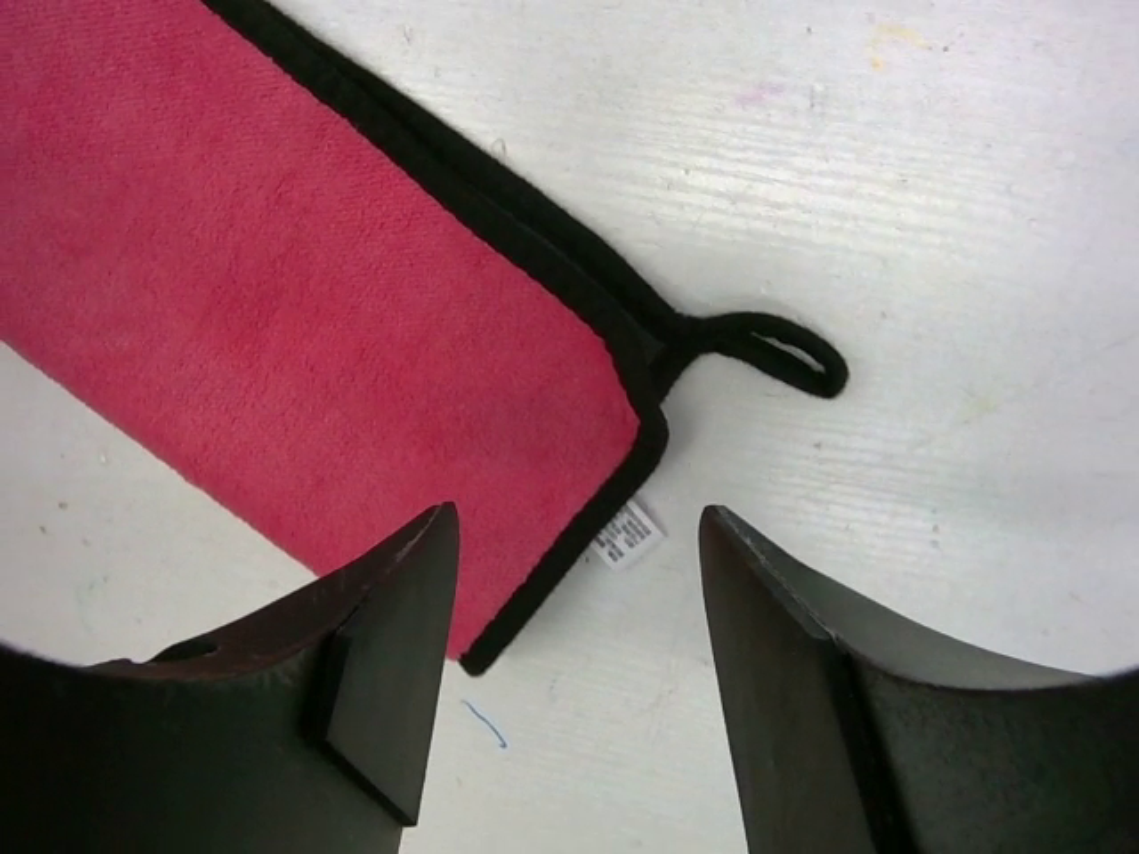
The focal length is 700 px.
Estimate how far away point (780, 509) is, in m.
0.220
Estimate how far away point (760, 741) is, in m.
0.099
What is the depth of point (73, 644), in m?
0.279
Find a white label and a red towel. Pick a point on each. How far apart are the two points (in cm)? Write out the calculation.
White label: at (630, 534), depth ≈ 23.0 cm
Red towel: at (232, 274), depth ≈ 22.6 cm
Offset across the image ≈ 15.5 cm
Depth offset = 23.0 - 22.6 = 0.4 cm
Total distance = √(offset across the image² + depth offset²) = √(15.5² + 0.4²) = 15.5 cm
